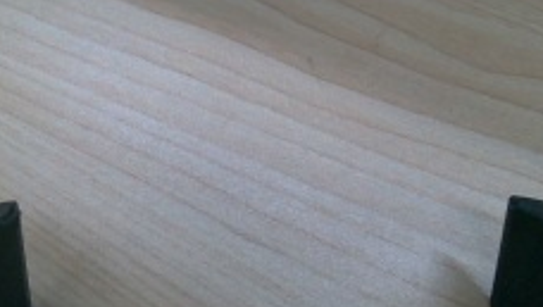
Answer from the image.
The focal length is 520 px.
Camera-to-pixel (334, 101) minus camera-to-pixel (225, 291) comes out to 2.6 centimetres.
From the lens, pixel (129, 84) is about 11.9 centimetres away.
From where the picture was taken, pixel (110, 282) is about 9.5 centimetres away.
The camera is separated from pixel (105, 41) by 12.5 centimetres.
